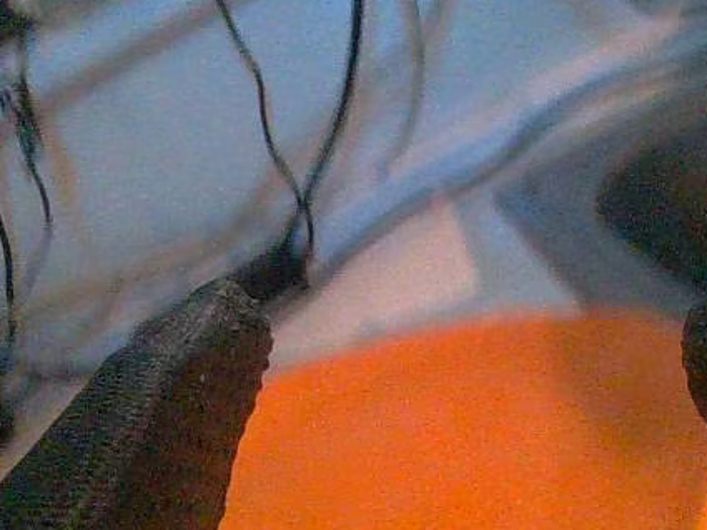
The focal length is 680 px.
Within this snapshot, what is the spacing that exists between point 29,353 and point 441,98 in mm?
383

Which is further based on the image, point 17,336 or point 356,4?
point 17,336

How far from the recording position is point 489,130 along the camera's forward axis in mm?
504

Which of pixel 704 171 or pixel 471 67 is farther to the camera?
pixel 471 67

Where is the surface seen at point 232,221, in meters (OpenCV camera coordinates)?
(-0.091, -0.032, 0.520)

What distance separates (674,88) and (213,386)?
18.20 inches

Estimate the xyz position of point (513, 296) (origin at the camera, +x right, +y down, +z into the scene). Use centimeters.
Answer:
(7.8, 1.6, 31.9)

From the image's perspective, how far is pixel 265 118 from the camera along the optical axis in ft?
1.609

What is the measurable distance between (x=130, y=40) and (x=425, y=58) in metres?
0.205

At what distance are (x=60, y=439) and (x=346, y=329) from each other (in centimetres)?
32.5

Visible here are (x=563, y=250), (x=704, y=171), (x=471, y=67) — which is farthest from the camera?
(x=471, y=67)

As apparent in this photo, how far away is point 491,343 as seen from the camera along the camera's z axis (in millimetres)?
243

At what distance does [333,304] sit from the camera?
430mm

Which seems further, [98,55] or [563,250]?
[98,55]

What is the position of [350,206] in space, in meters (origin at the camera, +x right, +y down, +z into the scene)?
(-0.001, -0.044, 0.518)

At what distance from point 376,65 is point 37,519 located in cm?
46.0

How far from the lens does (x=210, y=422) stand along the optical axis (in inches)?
3.34

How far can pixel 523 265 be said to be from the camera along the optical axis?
13.48 inches

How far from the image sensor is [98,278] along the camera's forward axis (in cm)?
53.9

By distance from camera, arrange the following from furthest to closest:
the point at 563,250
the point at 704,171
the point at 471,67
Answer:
the point at 471,67 > the point at 704,171 > the point at 563,250

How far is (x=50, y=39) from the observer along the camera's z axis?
1.558 ft

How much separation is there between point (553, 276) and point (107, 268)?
0.362 meters

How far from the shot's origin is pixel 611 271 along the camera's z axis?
289mm
